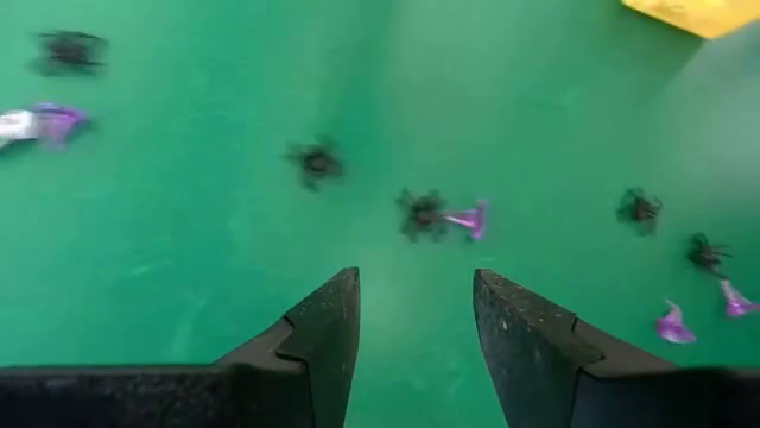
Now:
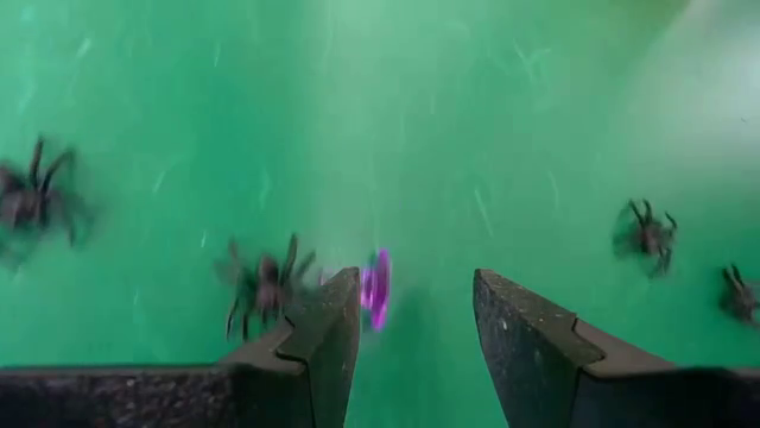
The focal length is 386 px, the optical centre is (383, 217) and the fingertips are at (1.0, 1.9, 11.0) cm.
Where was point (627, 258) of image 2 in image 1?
[625, 222]
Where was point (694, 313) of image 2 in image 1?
[670, 263]
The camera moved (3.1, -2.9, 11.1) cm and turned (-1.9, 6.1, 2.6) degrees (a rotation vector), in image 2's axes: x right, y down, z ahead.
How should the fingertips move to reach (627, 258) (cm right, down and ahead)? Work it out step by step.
Match in image 1: (625, 222)
Lens distortion: small
Corrected for the turn = (625, 222) rotated by (1.9, -6.1, -2.6) degrees = (571, 200)
Disparity in y = 200 − 258 = -58 px
Pixels from centre = 200 − 217 = -17 px
Depth = (focal length × move down − pixels from centre × move ahead) ÷ disparity = (386 × (-2.9) − (-17) × 11.1) ÷ (-58) = (-1119.4 − (-188.7)) ÷ (-58) = -930.7 ÷ (-58) = 16.0 cm
Right of the camera = (x − centre x) × depth ÷ focal length = (627 − 383) × 16.0 ÷ 386 = 10.1 cm
Down from the camera = (y − centre y) × depth ÷ focal length = (258 − 217) × 16.0 ÷ 386 = 1.7 cm
Offset = (right, down, depth) − fingertips = (10.1, 1.7, 16.0) − (1.0, 1.9, 11.0) = (9.1, -0.2, 5.0) cm
Between the fingers? no
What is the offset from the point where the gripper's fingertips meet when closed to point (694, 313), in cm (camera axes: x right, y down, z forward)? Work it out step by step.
Match in image 1: (670, 263)
Lens distortion: small
Corrected for the turn = (670, 263) rotated by (1.9, -6.1, -2.6) degrees = (611, 236)
Disparity in x = 611 − 694 = -83 px
Pixels from centre = 611 − 383 = 228 px
Depth = (focal length × move right − pixels from centre × move ahead) ÷ disparity = (386 × 3.1 − 228 × 11.1) ÷ (-83) = (1196.6 − 2530.8) ÷ (-83) = -1334.2 ÷ (-83) = 16.1 cm
Right of the camera ≈ 13.2 cm
Down from the camera ≈ 4.0 cm
Offset = (right, down, depth) − fingertips = (13.2, 4.0, 16.1) − (1.0, 1.9, 11.0) = (12.2, 2.1, 5.1) cm
Between the fingers? no
